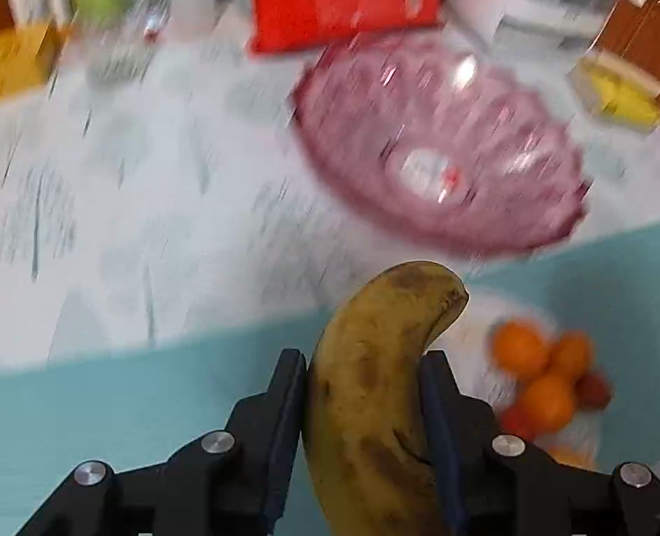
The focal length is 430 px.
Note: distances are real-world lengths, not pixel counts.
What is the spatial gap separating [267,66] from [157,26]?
0.183m

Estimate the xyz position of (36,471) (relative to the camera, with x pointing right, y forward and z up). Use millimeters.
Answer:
(-205, 222, -142)

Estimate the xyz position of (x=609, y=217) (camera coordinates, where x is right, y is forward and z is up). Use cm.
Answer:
(31.9, 41.7, 5.7)

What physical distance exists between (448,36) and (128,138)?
1.559ft

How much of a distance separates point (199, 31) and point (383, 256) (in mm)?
393

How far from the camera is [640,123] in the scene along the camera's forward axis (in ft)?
1.667

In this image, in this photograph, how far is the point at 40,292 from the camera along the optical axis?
0.943 ft

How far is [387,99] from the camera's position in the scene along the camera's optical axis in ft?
1.378

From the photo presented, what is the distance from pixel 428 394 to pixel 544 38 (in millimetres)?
678

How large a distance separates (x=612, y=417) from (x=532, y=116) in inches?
12.17

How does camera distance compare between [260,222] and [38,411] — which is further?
[260,222]

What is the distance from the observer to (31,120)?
1.239 ft

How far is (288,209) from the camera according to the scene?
0.359 meters

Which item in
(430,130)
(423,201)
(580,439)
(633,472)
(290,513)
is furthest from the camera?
(430,130)

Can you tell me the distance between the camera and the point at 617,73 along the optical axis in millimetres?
478

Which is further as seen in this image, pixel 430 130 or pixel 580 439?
pixel 430 130

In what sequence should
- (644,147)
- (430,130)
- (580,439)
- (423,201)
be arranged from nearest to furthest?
1. (580,439)
2. (423,201)
3. (430,130)
4. (644,147)

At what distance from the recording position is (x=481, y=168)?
41.4 centimetres

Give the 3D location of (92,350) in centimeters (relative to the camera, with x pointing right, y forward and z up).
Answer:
(-17.2, 27.4, -6.1)

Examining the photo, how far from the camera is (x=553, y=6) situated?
18.54 inches

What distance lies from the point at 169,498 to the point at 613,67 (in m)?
0.684

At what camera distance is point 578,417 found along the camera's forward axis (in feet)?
0.966
